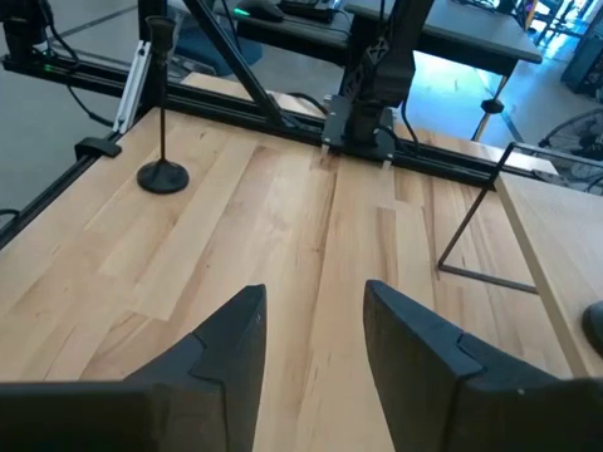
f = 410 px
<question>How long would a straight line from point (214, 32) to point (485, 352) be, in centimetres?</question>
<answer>65.2</answer>
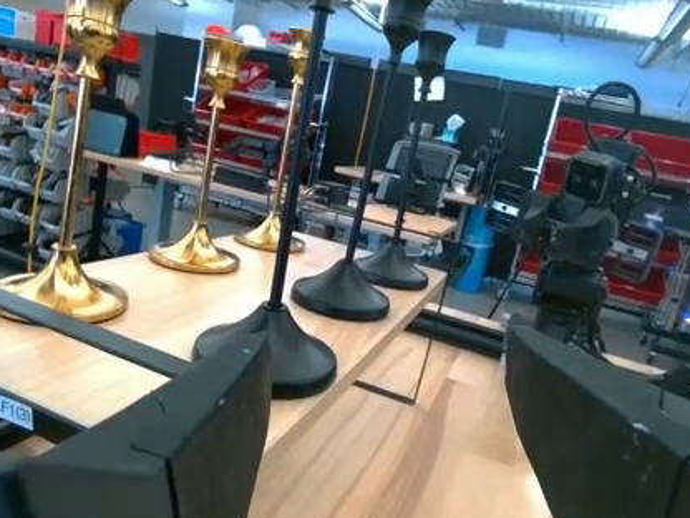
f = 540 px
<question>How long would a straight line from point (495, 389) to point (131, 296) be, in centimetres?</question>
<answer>47.4</answer>
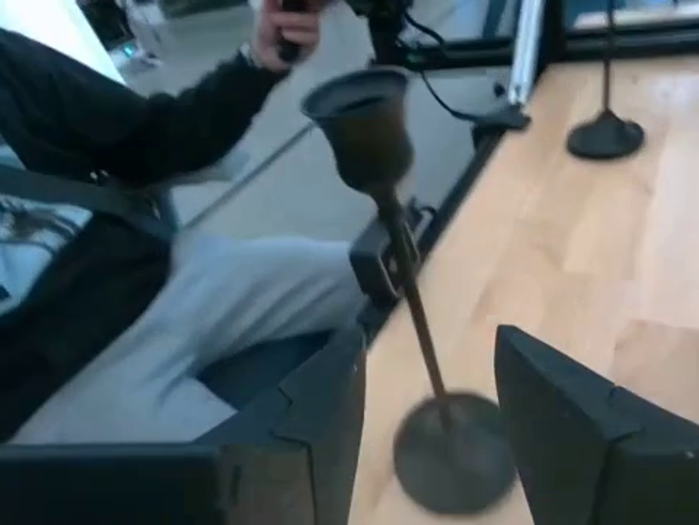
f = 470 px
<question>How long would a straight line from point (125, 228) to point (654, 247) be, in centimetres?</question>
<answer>69.3</answer>
